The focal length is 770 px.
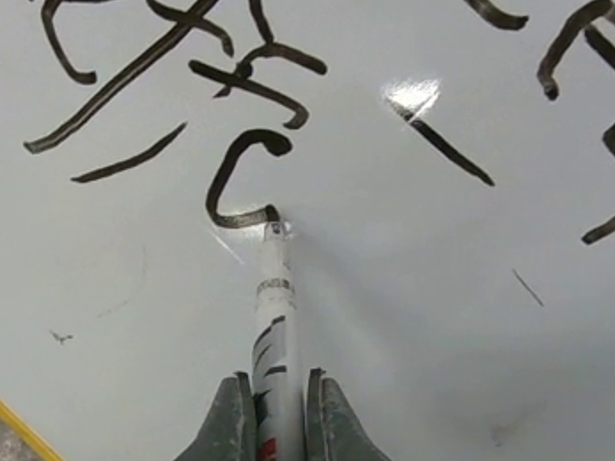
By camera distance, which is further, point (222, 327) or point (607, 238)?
point (222, 327)

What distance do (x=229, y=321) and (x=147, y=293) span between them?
0.025 metres

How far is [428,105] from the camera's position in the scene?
0.167 m

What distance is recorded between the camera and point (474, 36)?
0.158 meters

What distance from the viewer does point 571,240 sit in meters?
0.168

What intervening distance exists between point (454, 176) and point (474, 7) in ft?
0.116

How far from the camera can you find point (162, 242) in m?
0.203

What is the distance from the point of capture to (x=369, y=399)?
202 mm

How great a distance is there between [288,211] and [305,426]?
0.084m

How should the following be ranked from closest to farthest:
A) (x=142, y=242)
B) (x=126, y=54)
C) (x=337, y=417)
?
1. (x=337, y=417)
2. (x=126, y=54)
3. (x=142, y=242)

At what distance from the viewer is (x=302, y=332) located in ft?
0.654

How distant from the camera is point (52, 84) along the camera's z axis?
0.194m

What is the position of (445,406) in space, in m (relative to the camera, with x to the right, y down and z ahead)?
(0.036, 0.046, 0.196)

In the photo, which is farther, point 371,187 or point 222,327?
point 222,327

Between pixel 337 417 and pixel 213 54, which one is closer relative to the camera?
pixel 337 417

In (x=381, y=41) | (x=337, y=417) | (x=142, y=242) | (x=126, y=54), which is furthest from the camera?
(x=142, y=242)

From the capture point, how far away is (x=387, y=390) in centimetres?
19.9

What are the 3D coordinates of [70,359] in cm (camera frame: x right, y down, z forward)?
(-7.3, 4.0, 23.3)

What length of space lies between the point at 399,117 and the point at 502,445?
0.089 m

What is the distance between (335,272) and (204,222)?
3.6 cm

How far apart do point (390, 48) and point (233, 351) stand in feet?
0.307

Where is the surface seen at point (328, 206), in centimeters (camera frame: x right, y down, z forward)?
(0.5, -0.5, 18.3)

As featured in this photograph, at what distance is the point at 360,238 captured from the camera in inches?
7.25
